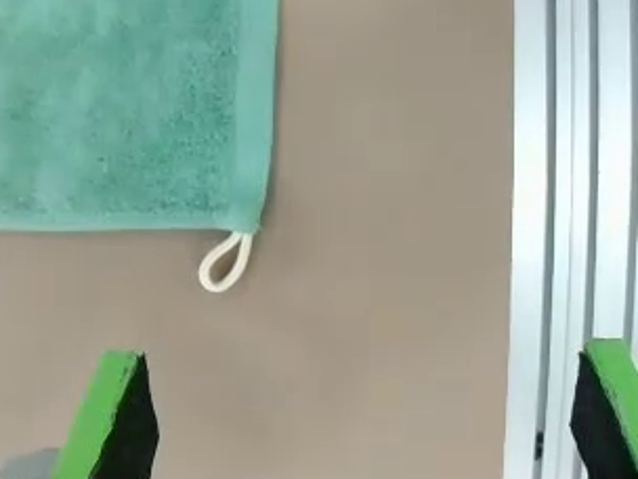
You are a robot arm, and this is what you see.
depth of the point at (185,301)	364 mm
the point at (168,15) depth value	345 mm
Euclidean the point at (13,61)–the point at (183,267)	133 mm
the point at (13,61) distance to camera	352 mm
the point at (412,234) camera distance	355 mm
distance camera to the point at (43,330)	370 mm
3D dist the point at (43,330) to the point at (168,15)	169 mm
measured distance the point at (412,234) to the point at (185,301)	113 mm
